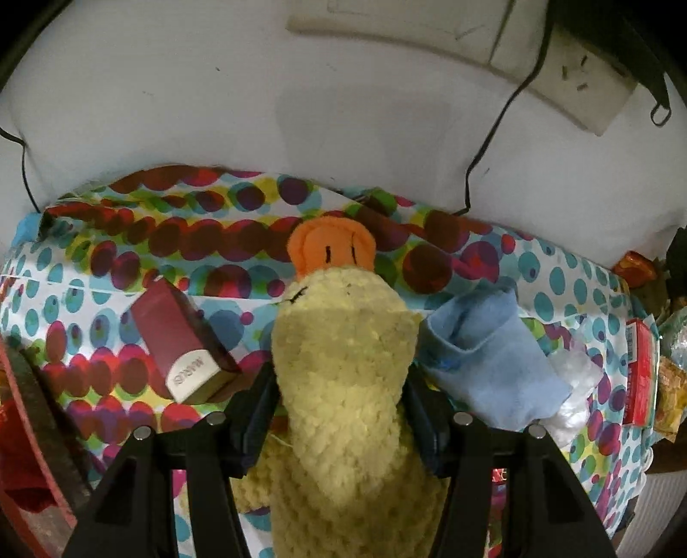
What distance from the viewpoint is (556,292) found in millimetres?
165

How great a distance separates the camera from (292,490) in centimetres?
7.1

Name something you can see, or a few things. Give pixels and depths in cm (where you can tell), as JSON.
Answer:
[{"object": "yellow plush duck", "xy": [343, 365], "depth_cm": 8.2}, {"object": "dotted cloth", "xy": [128, 266], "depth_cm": 14.5}, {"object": "dark red box", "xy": [180, 343], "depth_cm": 10.6}, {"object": "clear plastic bag", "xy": [576, 386]}, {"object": "crumpled blue cloth", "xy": [485, 356], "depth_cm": 10.9}]

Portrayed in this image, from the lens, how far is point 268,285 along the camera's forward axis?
0.149 meters

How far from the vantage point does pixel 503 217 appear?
163mm

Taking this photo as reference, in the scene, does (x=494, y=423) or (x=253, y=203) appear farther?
(x=253, y=203)

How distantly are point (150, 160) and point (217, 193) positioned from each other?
61 mm

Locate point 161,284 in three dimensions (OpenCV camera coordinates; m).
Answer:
(-0.093, -0.006, 0.115)

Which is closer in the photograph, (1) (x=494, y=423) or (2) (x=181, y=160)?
(1) (x=494, y=423)

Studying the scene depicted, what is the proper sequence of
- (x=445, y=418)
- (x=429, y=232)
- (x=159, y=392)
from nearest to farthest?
(x=445, y=418) → (x=159, y=392) → (x=429, y=232)

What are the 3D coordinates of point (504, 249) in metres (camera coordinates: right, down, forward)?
(0.120, -0.034, 0.163)

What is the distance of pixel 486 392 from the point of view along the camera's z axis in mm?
103

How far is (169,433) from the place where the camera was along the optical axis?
0.066 m

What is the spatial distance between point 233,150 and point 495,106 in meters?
0.148

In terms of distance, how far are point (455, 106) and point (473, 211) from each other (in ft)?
0.281

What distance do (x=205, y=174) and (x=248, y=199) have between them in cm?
3.5

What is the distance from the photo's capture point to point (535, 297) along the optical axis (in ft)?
0.528

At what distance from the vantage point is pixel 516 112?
0.086 m
